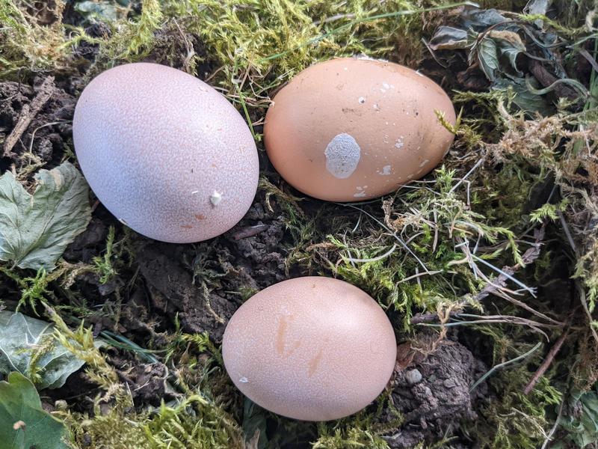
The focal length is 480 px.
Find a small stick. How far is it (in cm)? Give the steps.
Location: (492, 284)
Edges: (412, 323), (543, 238)
Apparent span = √((543 - 412)² + (323 - 238)²) = 156 px
True span ≈ 4.8 cm
Distance from the camera = focal length × true span / apparent span = 480 × 4.8 / 156 = 14.8 cm
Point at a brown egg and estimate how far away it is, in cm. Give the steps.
Location: (356, 128)
Edges: (265, 140), (454, 116)
Apparent span = √((454 - 265)² + (140 - 116)²) = 191 px
True span ≈ 5.7 cm
Distance from the camera = focal length × true span / apparent span = 480 × 5.7 / 191 = 14.3 cm
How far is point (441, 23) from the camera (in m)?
0.16
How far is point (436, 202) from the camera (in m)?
0.15
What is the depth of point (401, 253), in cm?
15.7
